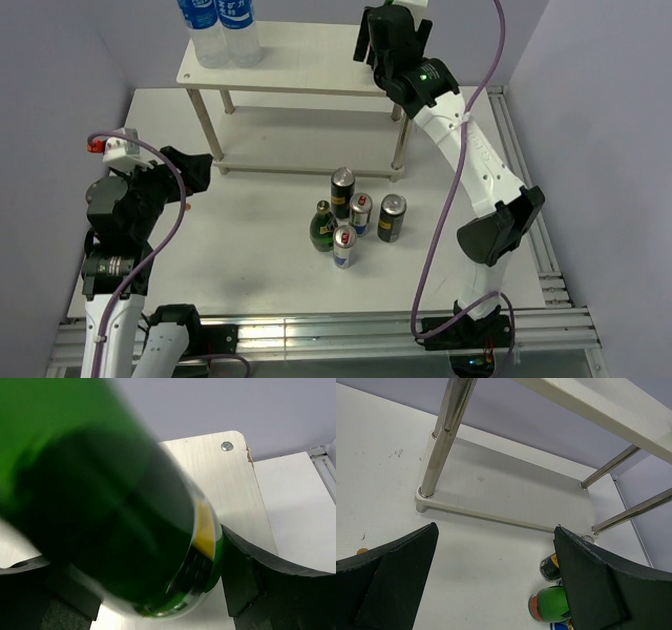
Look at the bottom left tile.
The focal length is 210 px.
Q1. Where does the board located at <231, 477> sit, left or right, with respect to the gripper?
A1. The answer is right.

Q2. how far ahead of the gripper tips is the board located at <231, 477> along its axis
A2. Something like 2.5 inches.

